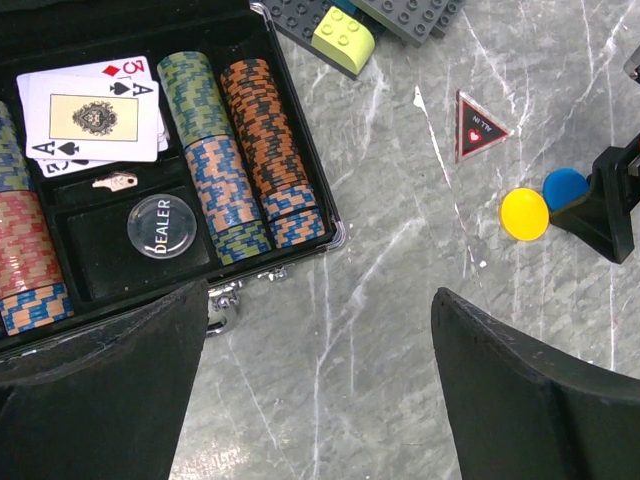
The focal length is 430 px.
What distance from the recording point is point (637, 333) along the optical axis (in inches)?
16.09

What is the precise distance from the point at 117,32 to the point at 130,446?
1.058 feet

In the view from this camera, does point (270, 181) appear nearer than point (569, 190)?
Yes

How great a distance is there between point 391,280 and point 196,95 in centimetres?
21.4

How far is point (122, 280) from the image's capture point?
33.2 cm

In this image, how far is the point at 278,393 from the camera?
348mm

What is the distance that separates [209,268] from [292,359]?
0.330 ft

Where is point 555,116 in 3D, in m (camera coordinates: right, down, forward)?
(0.236, -0.124, 0.422)

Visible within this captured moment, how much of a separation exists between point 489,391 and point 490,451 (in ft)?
0.042

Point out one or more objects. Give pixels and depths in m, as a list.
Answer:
- dark red triangle [477, 124]: 0.402 m
- lime brick [344, 37]: 0.360 m
- dealer button [163, 212]: 0.338 m

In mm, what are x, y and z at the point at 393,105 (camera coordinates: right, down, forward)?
(67, -123, 394)

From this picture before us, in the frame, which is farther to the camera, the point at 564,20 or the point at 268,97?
the point at 564,20

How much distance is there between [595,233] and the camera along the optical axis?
36.0 cm

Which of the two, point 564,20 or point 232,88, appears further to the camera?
point 564,20

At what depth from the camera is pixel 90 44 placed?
0.320 meters

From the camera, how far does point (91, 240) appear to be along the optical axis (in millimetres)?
330

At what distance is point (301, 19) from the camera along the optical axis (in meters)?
0.376

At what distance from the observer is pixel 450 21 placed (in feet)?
1.355
